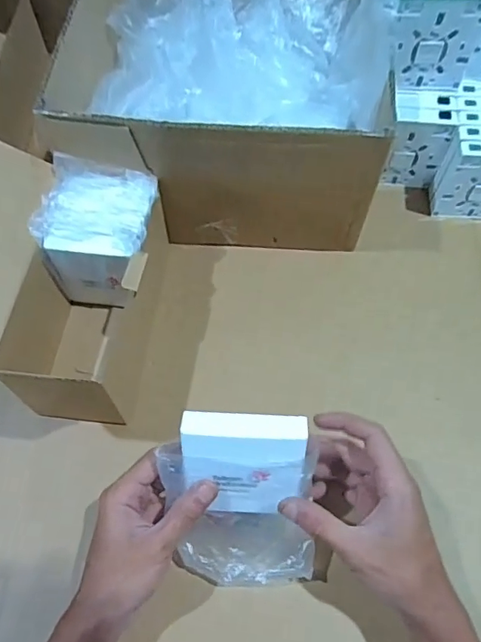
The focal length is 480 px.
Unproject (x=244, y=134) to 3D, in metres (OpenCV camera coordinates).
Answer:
(0.003, -0.153, 0.428)

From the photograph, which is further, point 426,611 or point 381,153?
point 381,153

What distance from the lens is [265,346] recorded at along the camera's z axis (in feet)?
1.57

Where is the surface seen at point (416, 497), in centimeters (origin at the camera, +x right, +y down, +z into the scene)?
(12.3, 12.3, 31.7)

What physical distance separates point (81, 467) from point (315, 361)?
0.24 metres

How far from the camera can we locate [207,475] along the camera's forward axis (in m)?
0.33

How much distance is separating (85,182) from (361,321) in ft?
0.97

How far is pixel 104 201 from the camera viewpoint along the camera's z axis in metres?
0.46

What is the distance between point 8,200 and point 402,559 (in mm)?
445

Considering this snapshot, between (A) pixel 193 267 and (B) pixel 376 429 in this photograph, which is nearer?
(B) pixel 376 429

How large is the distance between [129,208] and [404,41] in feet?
1.04

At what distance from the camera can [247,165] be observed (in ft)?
1.50

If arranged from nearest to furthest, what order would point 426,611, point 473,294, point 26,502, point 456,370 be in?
point 426,611 → point 26,502 → point 456,370 → point 473,294

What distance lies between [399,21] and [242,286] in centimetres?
28.5

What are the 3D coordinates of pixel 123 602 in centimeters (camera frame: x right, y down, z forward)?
(-8.1, 19.4, 30.3)

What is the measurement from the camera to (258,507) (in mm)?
346

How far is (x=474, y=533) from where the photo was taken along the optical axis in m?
0.40

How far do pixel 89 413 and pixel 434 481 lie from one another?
12.72 inches

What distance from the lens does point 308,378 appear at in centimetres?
46.6

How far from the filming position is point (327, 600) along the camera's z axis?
14.31 inches

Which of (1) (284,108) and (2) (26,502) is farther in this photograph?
(1) (284,108)

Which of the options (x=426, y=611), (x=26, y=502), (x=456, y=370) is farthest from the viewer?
(x=456, y=370)

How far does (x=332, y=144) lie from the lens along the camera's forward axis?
1.413 feet
